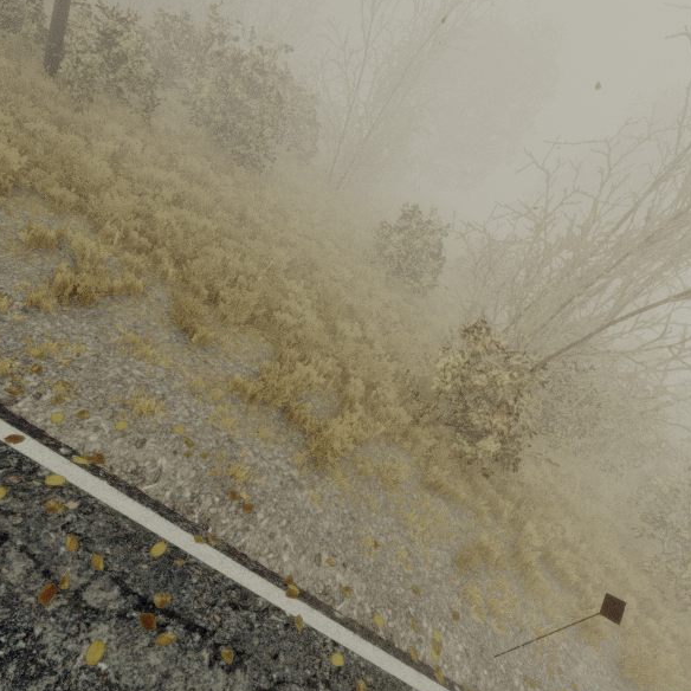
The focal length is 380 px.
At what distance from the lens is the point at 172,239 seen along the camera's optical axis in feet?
25.4

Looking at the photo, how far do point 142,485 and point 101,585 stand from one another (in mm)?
1007

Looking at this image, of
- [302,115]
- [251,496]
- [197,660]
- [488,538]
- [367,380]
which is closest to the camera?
[197,660]

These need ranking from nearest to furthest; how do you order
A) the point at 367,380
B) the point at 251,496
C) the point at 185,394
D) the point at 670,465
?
1. the point at 251,496
2. the point at 185,394
3. the point at 367,380
4. the point at 670,465

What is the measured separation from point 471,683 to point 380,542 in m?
1.80

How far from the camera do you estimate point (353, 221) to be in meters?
15.6

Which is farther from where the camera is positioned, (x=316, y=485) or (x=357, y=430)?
(x=357, y=430)

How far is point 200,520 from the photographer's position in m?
4.12

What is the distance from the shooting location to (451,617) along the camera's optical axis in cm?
504

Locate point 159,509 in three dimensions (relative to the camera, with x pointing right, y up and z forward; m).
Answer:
(-1.89, -1.66, 3.90)

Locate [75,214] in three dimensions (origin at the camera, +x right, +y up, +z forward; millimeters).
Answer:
(-4766, 2316, 6789)

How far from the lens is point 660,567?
27.5 feet

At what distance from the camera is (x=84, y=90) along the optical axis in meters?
10.5

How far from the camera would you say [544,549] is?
7.12m

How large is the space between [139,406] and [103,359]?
0.91 m

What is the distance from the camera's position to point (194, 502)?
13.9ft

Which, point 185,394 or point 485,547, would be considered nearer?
point 185,394

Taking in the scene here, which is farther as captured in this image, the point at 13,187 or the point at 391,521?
the point at 13,187

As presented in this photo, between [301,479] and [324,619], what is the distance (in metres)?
1.68

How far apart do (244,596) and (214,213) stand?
8260mm

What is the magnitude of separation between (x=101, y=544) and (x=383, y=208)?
20.9 m

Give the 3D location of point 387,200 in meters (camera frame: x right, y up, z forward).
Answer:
(2.62, 8.95, 23.21)

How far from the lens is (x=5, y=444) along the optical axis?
354 cm
